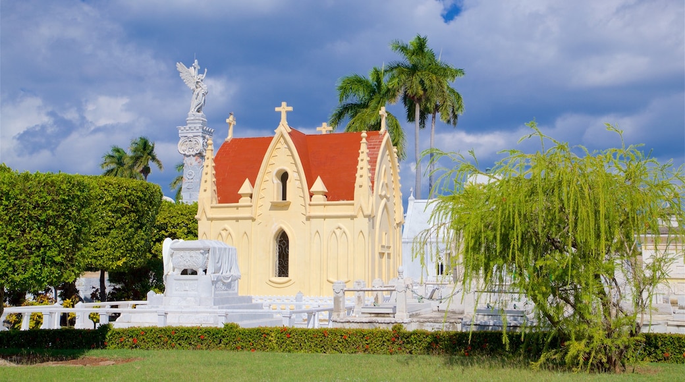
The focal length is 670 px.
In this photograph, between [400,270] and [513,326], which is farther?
[400,270]

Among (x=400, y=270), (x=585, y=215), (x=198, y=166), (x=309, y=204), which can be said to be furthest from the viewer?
(x=198, y=166)

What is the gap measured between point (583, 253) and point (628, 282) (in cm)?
126

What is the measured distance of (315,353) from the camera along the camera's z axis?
16.8 metres

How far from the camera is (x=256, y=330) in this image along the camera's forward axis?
17.6 meters

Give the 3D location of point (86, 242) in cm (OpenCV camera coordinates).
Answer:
(-657, 131, 1733)

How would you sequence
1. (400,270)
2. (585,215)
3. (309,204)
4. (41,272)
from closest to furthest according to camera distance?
(585,215) < (41,272) < (400,270) < (309,204)

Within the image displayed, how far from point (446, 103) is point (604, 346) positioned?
3036 centimetres

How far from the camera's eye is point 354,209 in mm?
29219

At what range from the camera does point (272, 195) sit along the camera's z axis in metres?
30.6

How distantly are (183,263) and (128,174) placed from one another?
40.5 metres

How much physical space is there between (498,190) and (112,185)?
22.0 m

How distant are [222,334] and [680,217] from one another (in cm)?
1124

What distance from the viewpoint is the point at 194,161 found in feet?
148

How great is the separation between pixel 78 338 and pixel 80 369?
4481 mm

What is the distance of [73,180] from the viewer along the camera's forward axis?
16.3 m

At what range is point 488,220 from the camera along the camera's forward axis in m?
12.7

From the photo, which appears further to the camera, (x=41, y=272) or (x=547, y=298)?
(x=41, y=272)

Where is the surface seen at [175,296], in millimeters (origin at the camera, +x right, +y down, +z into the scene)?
(-5531, 3480, 22359)

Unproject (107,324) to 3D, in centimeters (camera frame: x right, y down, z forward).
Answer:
(-712, 403, 2041)

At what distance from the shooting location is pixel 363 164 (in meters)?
29.2

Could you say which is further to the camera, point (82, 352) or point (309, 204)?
point (309, 204)

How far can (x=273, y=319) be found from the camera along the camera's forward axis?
23.1 metres
